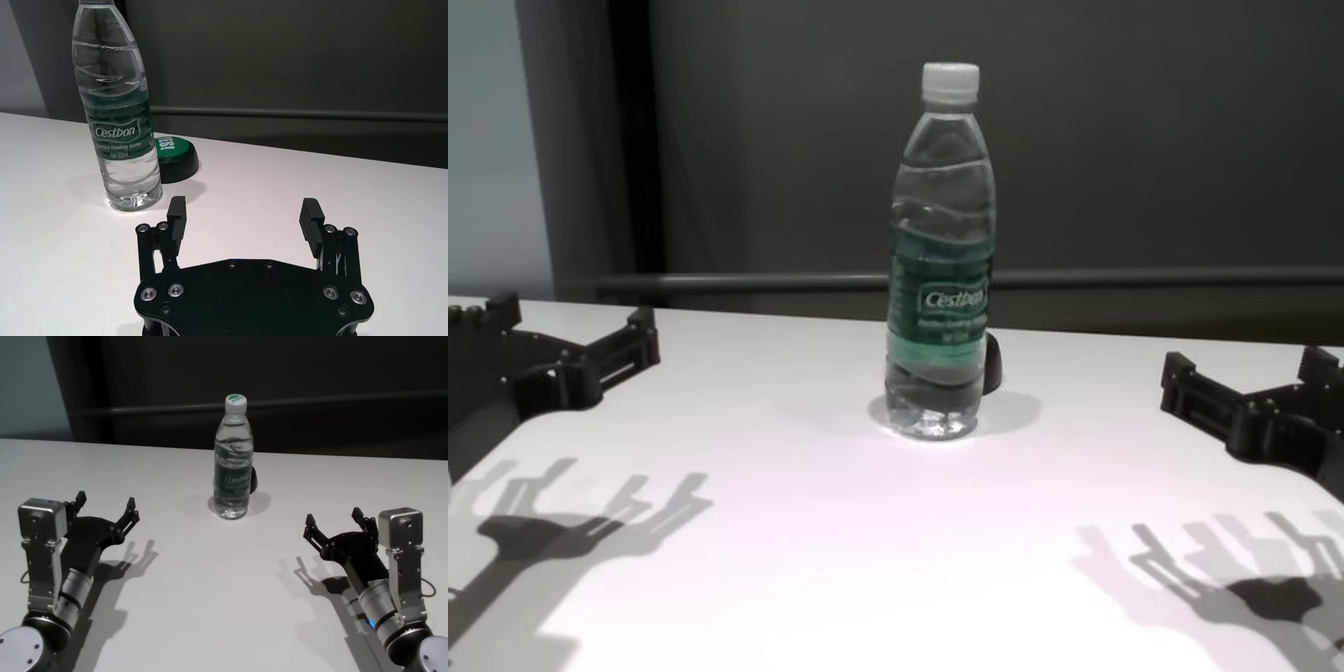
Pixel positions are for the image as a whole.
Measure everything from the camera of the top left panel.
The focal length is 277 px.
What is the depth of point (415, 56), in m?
0.759
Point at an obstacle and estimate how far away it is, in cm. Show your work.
Location: (117, 113)
Endpoints: (84, 110), (148, 97)
Span in pixels = √((148 − 84)² + (110 − 97)²) = 65 px
Physical span ≈ 5.9 cm
Depth = focal length × physical span / span in pixels = 277 × 5.9 / 65 = 25.1 cm
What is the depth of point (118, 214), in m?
0.307
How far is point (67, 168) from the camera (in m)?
0.396
